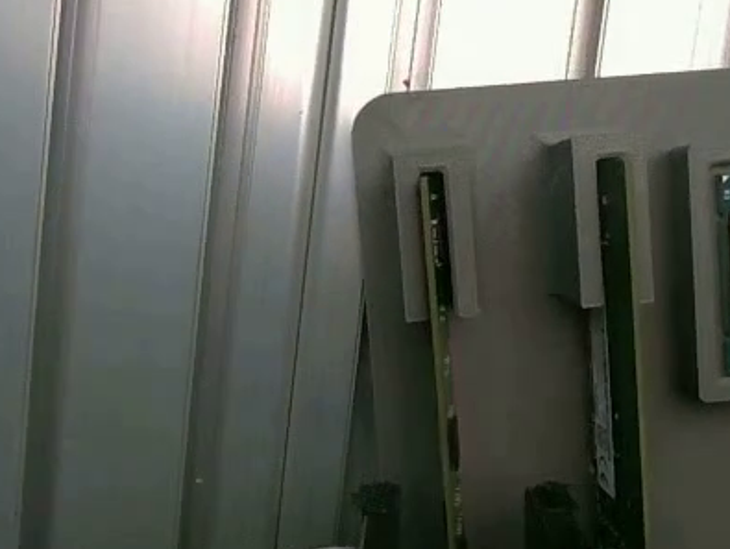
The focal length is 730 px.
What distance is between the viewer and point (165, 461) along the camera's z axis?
18.7 centimetres

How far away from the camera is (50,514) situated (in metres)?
0.189

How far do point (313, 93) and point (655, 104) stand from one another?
8.1 centimetres

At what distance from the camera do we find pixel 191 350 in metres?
0.183

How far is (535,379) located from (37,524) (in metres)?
0.130

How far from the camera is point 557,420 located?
17.1cm

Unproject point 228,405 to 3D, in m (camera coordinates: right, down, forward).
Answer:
(-0.034, 0.033, 0.185)

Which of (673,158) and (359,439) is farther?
(359,439)

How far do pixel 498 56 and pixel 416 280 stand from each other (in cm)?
6.2

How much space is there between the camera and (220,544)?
0.188 meters

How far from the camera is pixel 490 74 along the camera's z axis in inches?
6.78

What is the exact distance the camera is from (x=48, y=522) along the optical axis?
189mm

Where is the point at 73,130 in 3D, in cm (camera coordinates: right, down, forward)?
(-7.1, -3.5, 18.1)

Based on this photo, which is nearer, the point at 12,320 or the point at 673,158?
the point at 673,158

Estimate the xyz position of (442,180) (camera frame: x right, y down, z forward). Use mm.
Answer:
(16, -19, 146)

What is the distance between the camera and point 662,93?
0.164 meters

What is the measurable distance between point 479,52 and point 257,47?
0.054 m

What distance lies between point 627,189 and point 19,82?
14.4 cm

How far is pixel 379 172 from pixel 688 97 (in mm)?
74

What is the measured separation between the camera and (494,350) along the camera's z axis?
0.559ft
